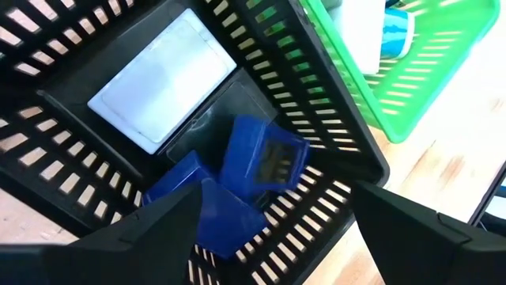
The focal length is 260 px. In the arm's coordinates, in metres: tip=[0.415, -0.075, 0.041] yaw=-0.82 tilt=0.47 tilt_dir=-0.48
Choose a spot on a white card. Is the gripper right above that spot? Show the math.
White card: pixel (162, 79)
Where the gripper would land: (259, 176)
Offset right in the picture ≈ -0.040 m
Offset up in the picture ≈ 0.047 m
Picture right, in the arm's axes = (cos(yaw), sin(yaw)) = (cos(-0.82), sin(-0.82)) = (0.682, -0.731)
Picture up, in the arm's axes = (-sin(yaw), cos(yaw)) = (0.731, 0.682)
Move = offset right × picture right + offset up × picture up = -0.040 × (0.682, -0.731) + 0.047 × (0.731, 0.682) = (0.007, 0.061) m
Goal = tip + move = (0.415, -0.075) + (0.007, 0.061) = (0.422, -0.014) m
Length of the move = √(0.007² + 0.061²) = 0.061 m
Lined up (within 0.02 m)? 0.061 ≥ 0.02, so no
